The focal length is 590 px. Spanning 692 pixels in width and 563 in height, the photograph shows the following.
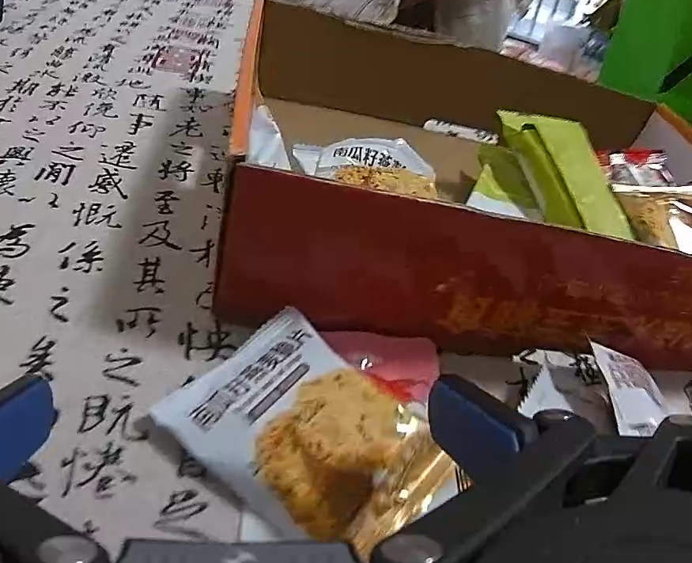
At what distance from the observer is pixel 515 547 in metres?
0.063

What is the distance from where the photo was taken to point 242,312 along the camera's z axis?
21.9 centimetres

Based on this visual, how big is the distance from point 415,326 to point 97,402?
0.394ft

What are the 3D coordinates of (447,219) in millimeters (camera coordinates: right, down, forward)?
(34, -20, 193)

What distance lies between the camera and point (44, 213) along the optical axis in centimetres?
24.1

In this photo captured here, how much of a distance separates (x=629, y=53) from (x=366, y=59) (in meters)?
0.391

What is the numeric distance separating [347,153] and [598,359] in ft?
0.467

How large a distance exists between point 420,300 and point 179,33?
364 mm

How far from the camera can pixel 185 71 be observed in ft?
1.311

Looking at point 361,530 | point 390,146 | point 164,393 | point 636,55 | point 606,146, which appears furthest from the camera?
point 636,55

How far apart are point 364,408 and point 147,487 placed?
0.070 meters

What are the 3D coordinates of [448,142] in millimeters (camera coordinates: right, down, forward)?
(74, -96, 407)

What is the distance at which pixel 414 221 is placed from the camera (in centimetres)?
19.3

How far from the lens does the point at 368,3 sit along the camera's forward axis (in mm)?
985

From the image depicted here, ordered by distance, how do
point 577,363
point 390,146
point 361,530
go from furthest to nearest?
point 390,146 → point 577,363 → point 361,530

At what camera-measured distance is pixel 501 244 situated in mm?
202

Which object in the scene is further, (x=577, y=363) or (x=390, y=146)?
(x=390, y=146)

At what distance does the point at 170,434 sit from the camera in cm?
17.9

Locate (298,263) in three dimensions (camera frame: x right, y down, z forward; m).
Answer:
(-0.016, -0.006, 0.203)

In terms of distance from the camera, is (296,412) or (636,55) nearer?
(296,412)

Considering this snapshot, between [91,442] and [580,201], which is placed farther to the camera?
[580,201]

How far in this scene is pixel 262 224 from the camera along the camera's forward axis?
7.55 inches

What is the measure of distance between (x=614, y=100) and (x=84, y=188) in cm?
37.7
